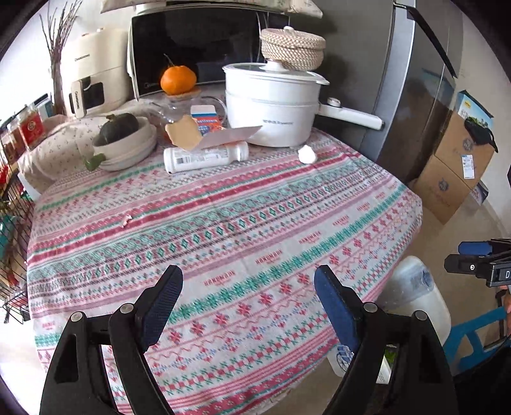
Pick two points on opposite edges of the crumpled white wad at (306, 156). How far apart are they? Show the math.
True size ≈ 4.1 cm
Edge pixels: (300, 147), (312, 163)
Size in pixels = √((312 - 300)² + (163 - 147)²) = 20 px
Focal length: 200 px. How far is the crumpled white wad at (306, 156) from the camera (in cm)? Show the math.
Distance = focal length × true size / size in pixels = 200 × 4.1 / 20 = 41.0 cm
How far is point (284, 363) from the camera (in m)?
0.162
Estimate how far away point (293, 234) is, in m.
0.278
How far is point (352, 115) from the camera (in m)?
0.412
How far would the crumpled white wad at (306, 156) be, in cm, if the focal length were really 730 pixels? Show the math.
Distance = focal length × true size / size in pixels = 730 × 4.1 / 20 = 149.6 cm
